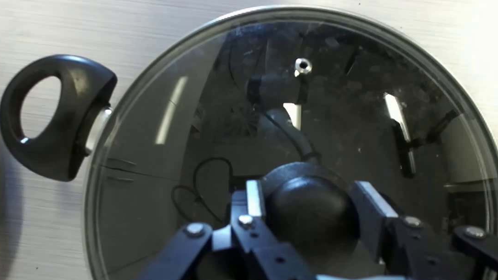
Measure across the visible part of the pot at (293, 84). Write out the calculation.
True span ≈ 26.9 cm
Opposite edges: (51, 178), (477, 109)
Span in the image = √((477 - 51)² + (178 - 109)²) = 432 px
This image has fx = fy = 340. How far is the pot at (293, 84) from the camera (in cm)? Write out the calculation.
Distance = focal length × true span / span in the image = 340 × 26.9 / 432 = 21.2 cm
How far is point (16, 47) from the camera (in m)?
0.327
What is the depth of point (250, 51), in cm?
20.8
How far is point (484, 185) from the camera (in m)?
0.200
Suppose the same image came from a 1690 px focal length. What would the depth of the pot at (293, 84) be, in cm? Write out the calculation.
Distance = focal length × true span / span in the image = 1690 × 26.9 / 432 = 105.2 cm
